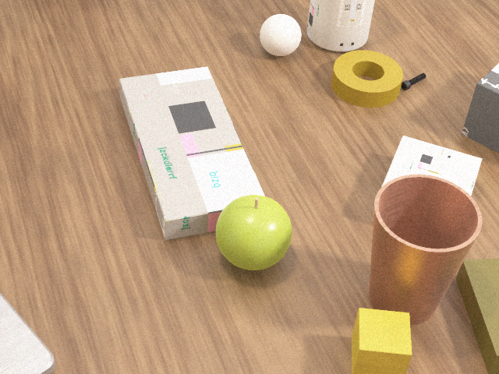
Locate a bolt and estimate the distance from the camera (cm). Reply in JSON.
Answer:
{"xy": [412, 81], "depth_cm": 87.4}

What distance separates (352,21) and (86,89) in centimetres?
27.6

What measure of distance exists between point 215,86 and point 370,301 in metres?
0.267

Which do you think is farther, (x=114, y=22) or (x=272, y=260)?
(x=114, y=22)

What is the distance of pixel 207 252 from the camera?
0.704 meters

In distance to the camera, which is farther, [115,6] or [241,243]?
[115,6]

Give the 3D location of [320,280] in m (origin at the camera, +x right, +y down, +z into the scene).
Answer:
(0.057, 0.074, 0.691)

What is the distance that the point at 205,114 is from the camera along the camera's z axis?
0.791 meters

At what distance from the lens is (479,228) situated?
605 millimetres

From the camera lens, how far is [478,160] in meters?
0.761

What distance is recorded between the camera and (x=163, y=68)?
0.876 m

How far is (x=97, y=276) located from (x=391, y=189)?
23.8cm

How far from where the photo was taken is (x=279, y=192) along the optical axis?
75.9 cm

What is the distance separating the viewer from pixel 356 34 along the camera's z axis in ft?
2.943

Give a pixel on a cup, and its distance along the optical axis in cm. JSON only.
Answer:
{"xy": [422, 224], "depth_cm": 66.5}

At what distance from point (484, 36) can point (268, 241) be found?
434 mm

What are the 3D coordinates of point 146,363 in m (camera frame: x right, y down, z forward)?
(-0.074, 0.128, 0.626)

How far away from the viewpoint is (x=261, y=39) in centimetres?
88.6

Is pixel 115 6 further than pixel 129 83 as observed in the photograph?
Yes
